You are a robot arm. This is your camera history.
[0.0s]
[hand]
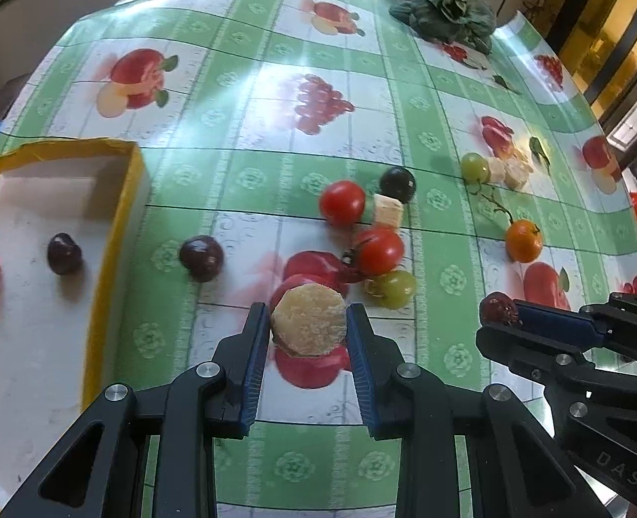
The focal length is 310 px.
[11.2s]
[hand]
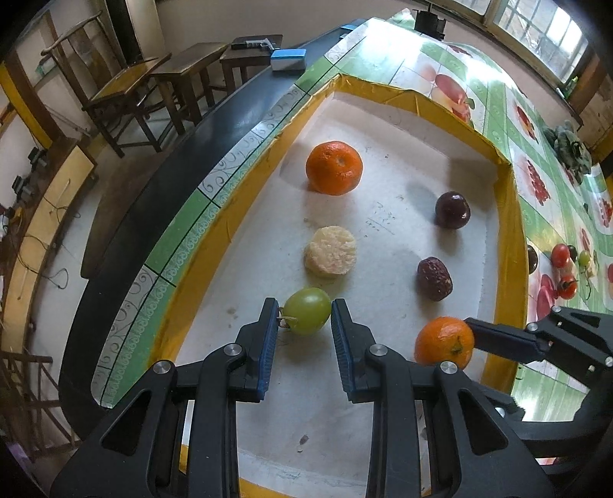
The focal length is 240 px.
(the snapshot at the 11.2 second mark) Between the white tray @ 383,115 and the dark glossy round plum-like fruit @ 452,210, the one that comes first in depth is the dark glossy round plum-like fruit.
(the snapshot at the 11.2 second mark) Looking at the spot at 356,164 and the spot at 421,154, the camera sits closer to the spot at 356,164.
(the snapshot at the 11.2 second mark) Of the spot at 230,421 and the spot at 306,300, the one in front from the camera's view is the spot at 230,421.
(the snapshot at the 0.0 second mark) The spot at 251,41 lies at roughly twenty-eight centimetres from the camera.
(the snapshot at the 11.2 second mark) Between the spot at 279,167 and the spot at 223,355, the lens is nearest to the spot at 223,355.
